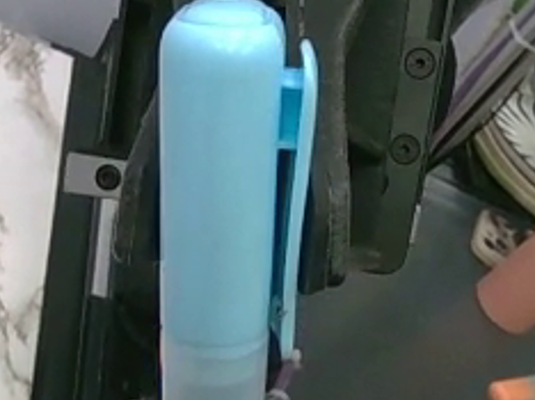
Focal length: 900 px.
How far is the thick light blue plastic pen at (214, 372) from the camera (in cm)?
12.0
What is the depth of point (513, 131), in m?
0.96
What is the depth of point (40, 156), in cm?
64.0
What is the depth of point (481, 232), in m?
0.89
